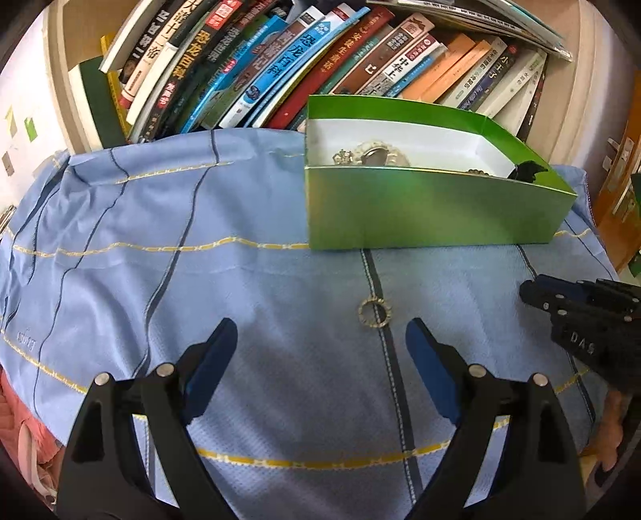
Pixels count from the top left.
Which object, the blue striped cloth seen at (160, 240) or the green box seen at (421, 208), has more distance to the camera?
A) the blue striped cloth
B) the green box
A)
Which object, the spot at pixel (192, 85) or the spot at pixel (508, 308), has more distance to the camera?
A) the spot at pixel (508, 308)
B) the spot at pixel (192, 85)
B)
Which object, the spot at pixel (252, 49) or the spot at pixel (471, 326), has more distance to the camera?
A) the spot at pixel (252, 49)
B) the spot at pixel (471, 326)
A)
